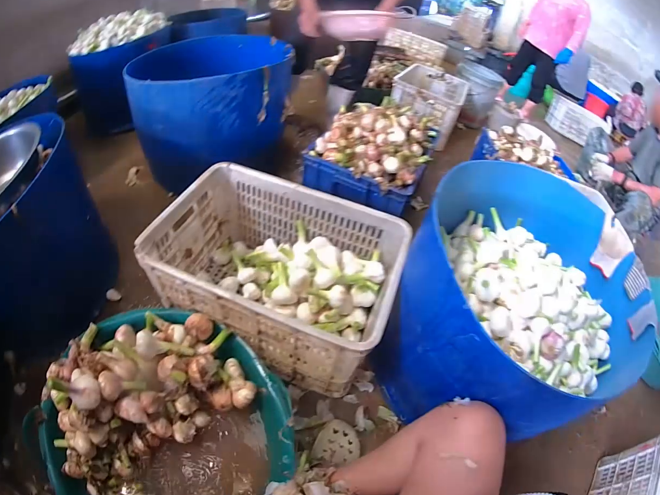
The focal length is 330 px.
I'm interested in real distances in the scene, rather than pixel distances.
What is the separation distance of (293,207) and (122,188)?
0.81 metres

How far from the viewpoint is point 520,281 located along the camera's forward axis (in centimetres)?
62.9

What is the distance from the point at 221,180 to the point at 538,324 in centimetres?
81.1

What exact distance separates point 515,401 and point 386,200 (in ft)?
2.35

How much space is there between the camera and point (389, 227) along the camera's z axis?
0.77 meters

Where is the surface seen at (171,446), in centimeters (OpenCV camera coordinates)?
(-31.9, 40.0, 52.6)

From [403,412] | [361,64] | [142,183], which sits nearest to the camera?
[403,412]

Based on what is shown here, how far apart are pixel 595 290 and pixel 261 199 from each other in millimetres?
979

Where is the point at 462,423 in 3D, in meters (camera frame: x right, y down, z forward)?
(0.188, 0.252, 0.399)

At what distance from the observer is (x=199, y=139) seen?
0.94 meters

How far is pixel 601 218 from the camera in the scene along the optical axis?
2.219 ft

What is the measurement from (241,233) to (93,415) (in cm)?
68.5

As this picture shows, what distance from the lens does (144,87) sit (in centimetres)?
81.0

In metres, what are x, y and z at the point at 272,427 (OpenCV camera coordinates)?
(-0.110, 0.341, 0.560)

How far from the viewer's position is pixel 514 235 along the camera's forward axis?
808 millimetres

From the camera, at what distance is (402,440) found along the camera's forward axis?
18.56 inches

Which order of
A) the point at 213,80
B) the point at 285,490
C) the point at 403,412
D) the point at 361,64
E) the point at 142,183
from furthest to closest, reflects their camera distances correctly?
1. the point at 361,64
2. the point at 142,183
3. the point at 213,80
4. the point at 403,412
5. the point at 285,490

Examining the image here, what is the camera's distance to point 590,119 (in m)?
2.36

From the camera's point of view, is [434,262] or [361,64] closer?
[434,262]

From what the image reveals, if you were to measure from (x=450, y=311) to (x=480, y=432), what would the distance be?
188mm

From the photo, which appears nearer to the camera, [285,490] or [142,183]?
[285,490]

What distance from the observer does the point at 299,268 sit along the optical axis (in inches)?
32.69
